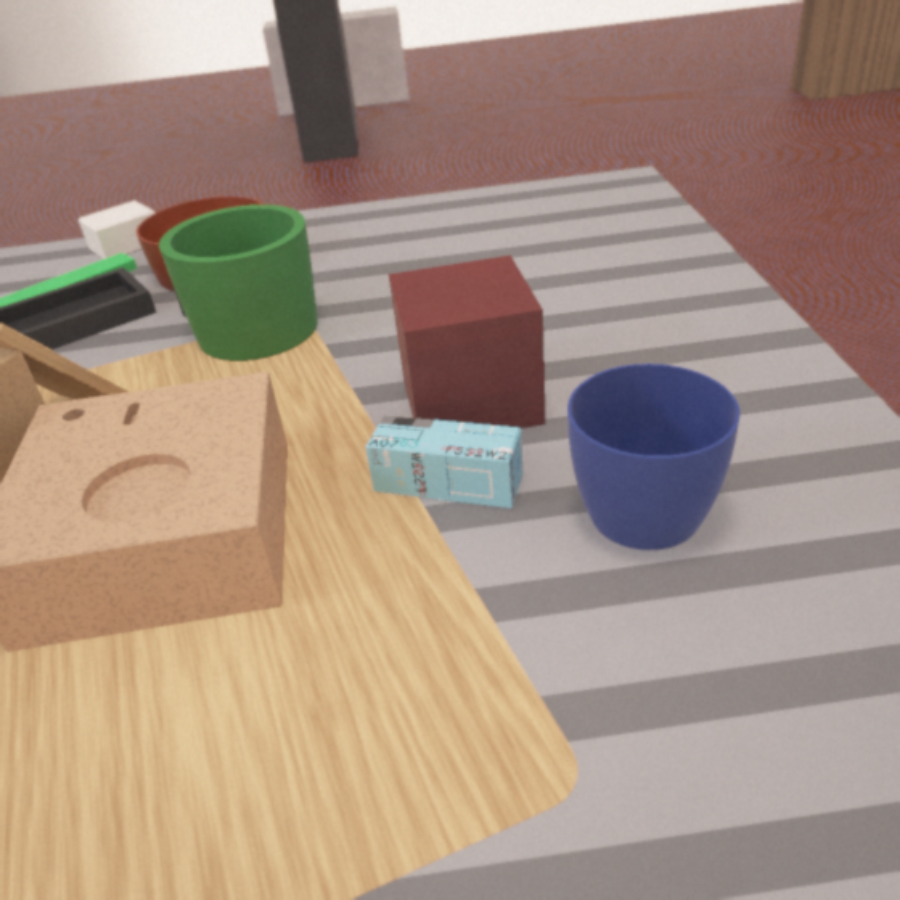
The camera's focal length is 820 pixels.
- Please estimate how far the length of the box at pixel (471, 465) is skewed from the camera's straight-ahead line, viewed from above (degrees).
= 70
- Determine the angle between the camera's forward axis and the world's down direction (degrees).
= 53
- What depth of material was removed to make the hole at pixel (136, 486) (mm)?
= 4
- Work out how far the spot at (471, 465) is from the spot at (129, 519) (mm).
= 109
